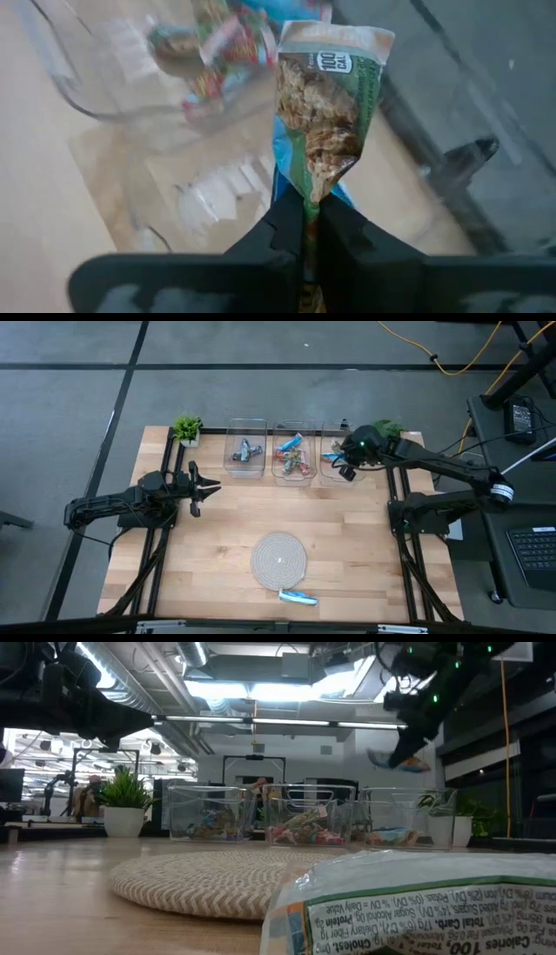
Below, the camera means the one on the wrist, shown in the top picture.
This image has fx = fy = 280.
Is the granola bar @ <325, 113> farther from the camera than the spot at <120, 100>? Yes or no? No.
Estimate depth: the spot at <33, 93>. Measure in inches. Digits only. 10.1
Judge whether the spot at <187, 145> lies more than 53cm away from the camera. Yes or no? No.
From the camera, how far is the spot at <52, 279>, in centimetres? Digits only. 21.9
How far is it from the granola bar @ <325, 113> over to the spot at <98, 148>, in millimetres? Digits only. 241
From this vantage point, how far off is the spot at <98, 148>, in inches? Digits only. 10.0
